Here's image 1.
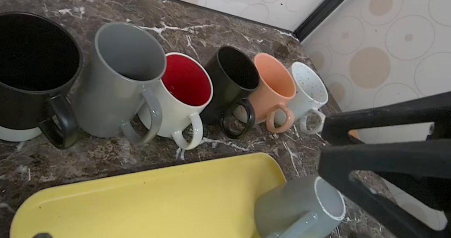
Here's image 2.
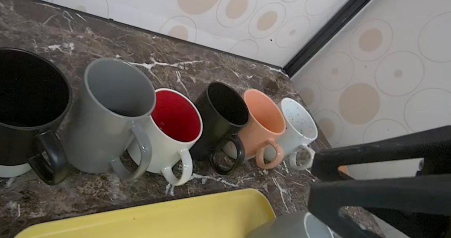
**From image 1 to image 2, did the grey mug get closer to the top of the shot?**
no

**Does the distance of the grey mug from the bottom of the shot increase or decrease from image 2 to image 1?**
increase

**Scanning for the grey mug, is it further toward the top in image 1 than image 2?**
yes

